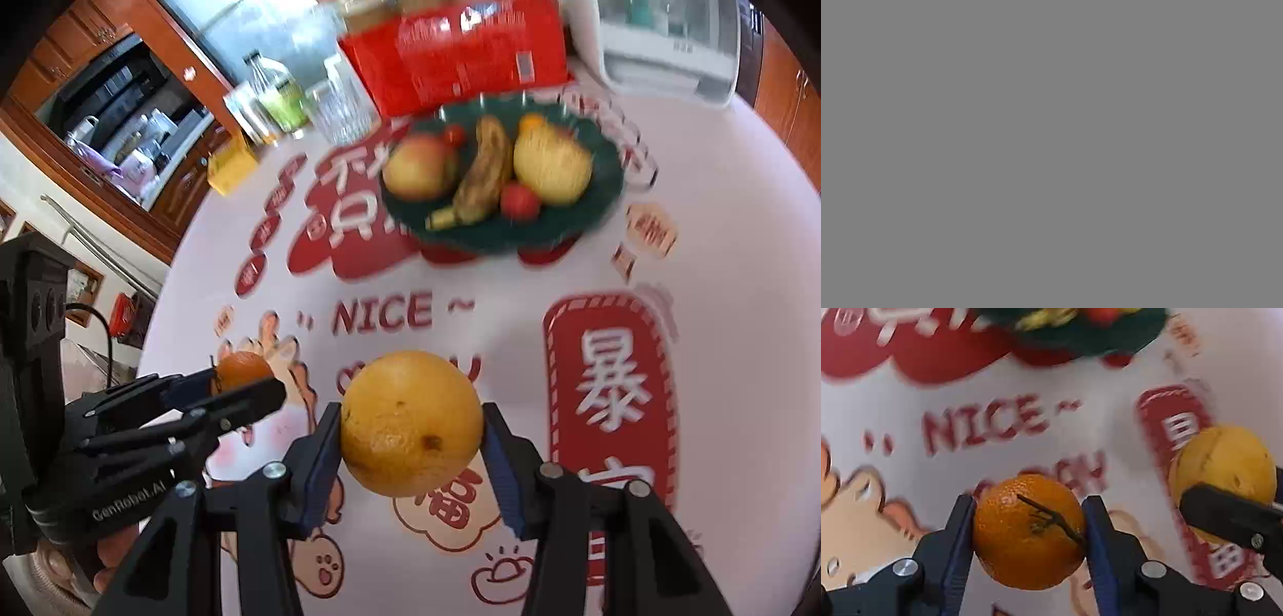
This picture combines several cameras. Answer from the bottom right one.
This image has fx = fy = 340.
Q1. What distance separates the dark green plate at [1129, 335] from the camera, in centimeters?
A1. 29.3 centimeters.

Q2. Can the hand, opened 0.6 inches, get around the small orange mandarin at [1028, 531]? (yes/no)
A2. No.

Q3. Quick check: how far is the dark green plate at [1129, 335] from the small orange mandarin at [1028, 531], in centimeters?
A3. 24.6 centimeters

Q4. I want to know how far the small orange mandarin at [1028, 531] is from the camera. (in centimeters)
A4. About 9.6 centimeters from the camera.

